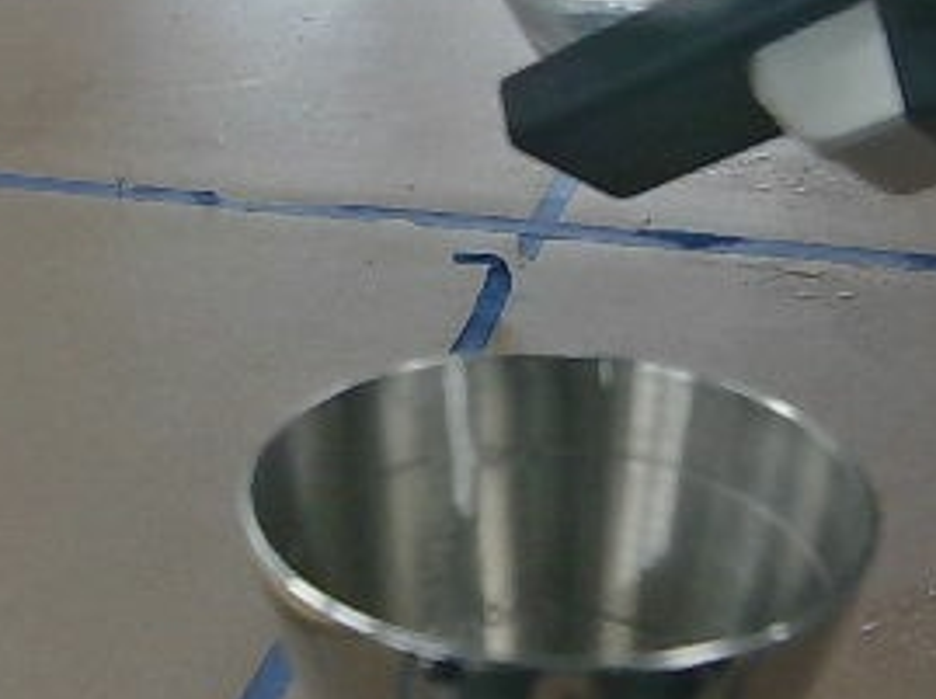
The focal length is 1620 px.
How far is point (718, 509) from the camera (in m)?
0.167
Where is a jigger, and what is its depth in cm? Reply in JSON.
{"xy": [565, 579], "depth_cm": 17.0}
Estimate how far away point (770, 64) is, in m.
0.146
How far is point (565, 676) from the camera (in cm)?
11.7
